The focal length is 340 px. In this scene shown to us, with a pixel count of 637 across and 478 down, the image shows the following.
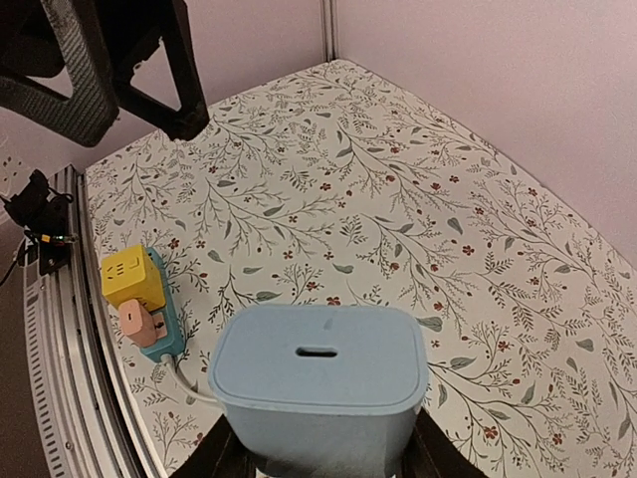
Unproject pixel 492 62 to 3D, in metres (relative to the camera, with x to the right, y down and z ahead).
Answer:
(0.296, -0.301, 0.480)

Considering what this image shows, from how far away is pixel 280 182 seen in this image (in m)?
0.543

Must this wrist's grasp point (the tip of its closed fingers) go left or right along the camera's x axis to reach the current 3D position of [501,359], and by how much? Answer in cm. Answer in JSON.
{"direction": "right", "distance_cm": 21.3}

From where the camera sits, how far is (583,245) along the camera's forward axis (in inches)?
16.87

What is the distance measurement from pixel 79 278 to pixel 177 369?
25.1cm

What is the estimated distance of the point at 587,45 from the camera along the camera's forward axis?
0.316 m

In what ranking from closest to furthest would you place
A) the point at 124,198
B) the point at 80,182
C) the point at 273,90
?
1. the point at 124,198
2. the point at 80,182
3. the point at 273,90

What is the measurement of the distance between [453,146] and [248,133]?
1.280 feet

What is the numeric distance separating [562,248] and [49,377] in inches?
30.80

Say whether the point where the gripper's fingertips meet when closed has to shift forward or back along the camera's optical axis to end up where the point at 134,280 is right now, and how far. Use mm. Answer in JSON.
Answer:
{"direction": "forward", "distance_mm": 242}

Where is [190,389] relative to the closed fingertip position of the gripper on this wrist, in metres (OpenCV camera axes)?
(-0.150, 0.123, 0.253)

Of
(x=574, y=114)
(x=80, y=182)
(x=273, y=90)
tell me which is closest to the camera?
(x=574, y=114)

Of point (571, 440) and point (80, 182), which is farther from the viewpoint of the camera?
point (80, 182)

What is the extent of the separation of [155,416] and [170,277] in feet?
0.637

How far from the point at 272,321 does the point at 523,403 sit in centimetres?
38.1

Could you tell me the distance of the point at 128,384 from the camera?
1.152 feet

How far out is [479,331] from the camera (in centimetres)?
37.1

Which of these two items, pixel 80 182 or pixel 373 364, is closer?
pixel 373 364

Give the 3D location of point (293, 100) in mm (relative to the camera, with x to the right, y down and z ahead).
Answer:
(-59, -300, 703)

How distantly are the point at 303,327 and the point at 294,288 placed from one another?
35.9 cm

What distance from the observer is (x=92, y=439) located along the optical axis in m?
0.303

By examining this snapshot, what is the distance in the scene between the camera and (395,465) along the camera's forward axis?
2.85 inches

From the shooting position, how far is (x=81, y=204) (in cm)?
56.2

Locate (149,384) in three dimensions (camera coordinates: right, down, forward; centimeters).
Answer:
(-20.7, 17.9, 35.2)

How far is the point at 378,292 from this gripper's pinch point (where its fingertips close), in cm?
32.9

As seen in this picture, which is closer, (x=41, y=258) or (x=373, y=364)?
(x=373, y=364)

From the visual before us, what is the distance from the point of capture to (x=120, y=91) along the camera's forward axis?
13.7cm
